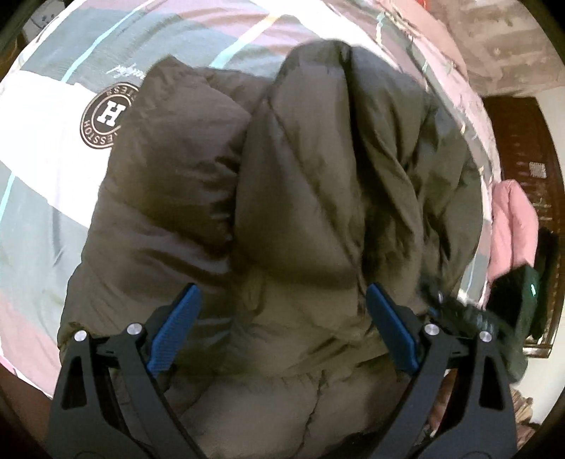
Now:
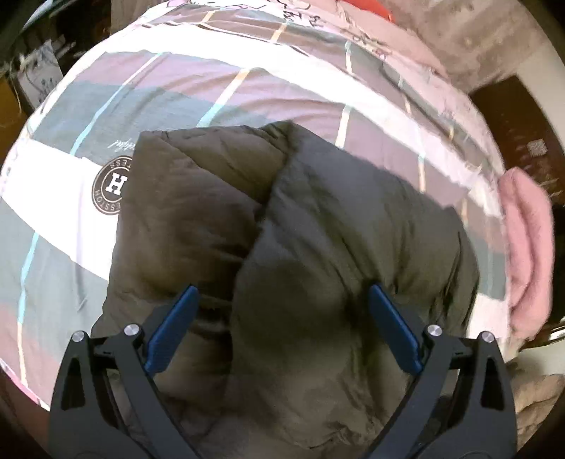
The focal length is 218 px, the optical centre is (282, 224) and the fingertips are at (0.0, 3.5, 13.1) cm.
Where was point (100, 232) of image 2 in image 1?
[85, 170]
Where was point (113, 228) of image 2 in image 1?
[101, 165]
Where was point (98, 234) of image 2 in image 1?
[83, 171]
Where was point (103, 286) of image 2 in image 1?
[82, 234]
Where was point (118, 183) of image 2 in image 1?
[113, 113]
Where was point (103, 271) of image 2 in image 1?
[84, 217]
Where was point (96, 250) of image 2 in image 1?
[79, 190]
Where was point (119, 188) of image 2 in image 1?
[114, 118]
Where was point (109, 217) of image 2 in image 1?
[97, 151]
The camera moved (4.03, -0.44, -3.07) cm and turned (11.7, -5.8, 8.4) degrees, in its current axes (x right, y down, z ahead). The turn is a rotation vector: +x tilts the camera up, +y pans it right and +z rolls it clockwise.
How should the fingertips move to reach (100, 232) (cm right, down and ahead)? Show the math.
Same point in image 1: (85, 170)
Lens distortion: too large to triangulate
Estimated depth: about 21.4 cm
Right of the camera: about -24.3 cm
Down from the camera: about 1.1 cm
Offset = (right, down, depth) - fingertips = (-24.3, 1.1, 21.4) - (0.0, 3.5, 13.1) = (-24.3, -2.4, 8.3) cm
Between the fingers? no
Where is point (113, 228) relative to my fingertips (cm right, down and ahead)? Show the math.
Same point in image 1: (101, 165)
Lens distortion: too large to triangulate
Estimated depth: about 22.1 cm
Right of the camera: about -22.2 cm
Down from the camera: about 0.6 cm
Offset = (right, down, depth) - fingertips = (-22.2, 0.6, 22.1) - (0.0, 3.5, 13.1) = (-22.2, -2.9, 9.0) cm
Between the fingers? no
